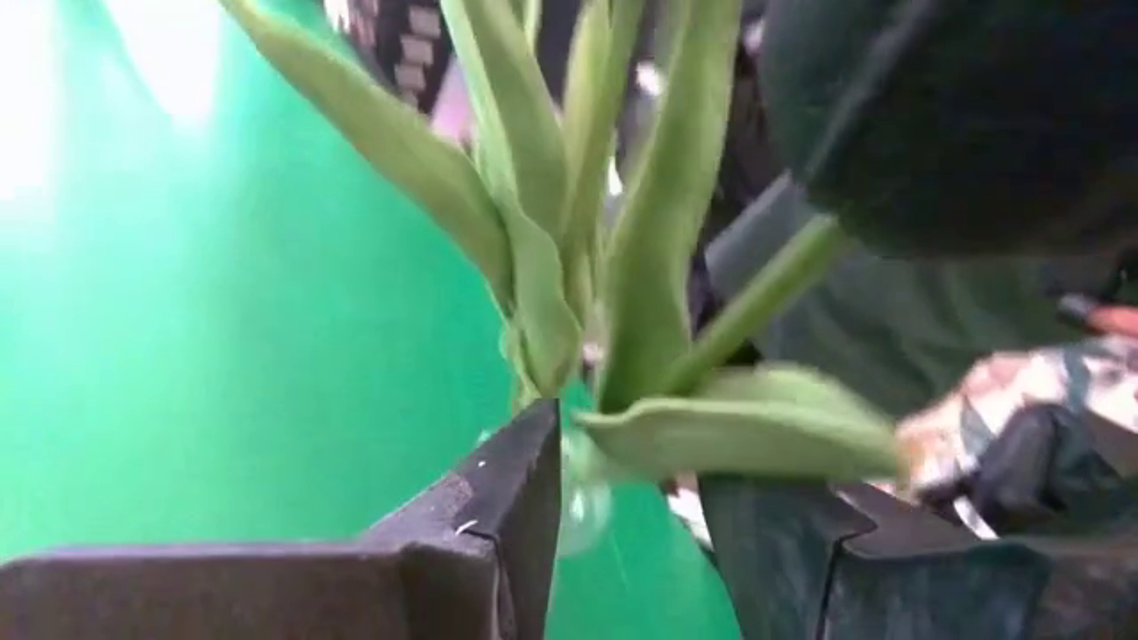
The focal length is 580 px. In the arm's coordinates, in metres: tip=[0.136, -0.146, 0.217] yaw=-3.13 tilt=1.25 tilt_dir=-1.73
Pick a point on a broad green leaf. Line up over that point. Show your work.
Broad green leaf: at (673, 178)
Going straight down, the gripper lands at: (628, 425)
Error right in the image ≈ -0.013 m (measured in the arm's xy plane; from this camera angle, the point appears right of the landing spot)
Error up in the image ≈ 0.019 m
Image right, in the arm's axes = (cos(yaw), sin(yaw)) = (cos(-3.13), sin(-3.13)) = (-1.000, -0.012)
Image up, in the arm's axes = (-sin(yaw), cos(yaw)) = (0.012, -1.000)
Move = error right * image right + error up * image up = -0.013 * (-1.000, -0.012) + 0.019 * (0.012, -1.000) = (0.013, -0.019) m
Goal = tip + move = (0.136, -0.146) + (0.013, -0.019) = (0.149, -0.165) m
Distance to move = sqrt(0.013^2 + (-0.019)^2) = 0.023 m
Already lined up (within 0.02 m)? 0.023 >= 0.02, so no
